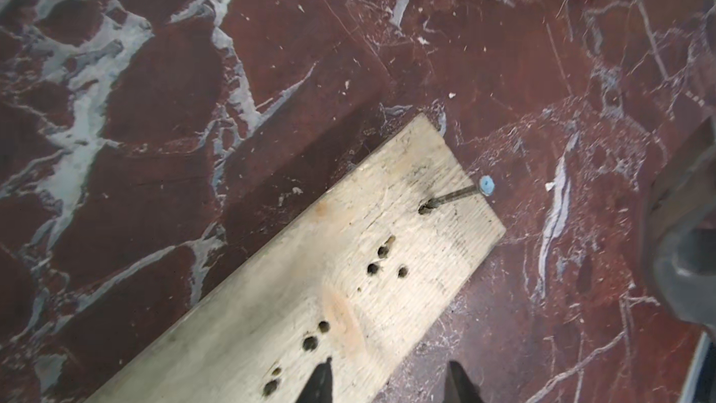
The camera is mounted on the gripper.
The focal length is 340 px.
> What three-part shift, in the hand's frame, reaches the nail at (460,194)? Reply in plain English.
About 3.9 cm to the right, 0.1 cm up and 9.6 cm forward.
